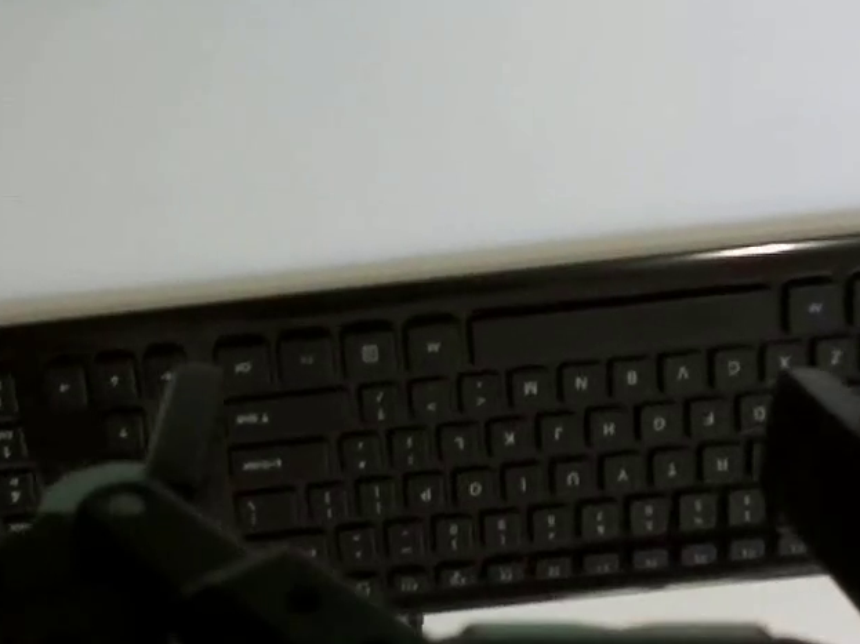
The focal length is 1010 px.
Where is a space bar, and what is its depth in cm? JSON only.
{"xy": [628, 327], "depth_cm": 37.5}
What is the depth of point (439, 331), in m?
0.375
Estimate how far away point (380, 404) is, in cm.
38.3
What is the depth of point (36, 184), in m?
0.378
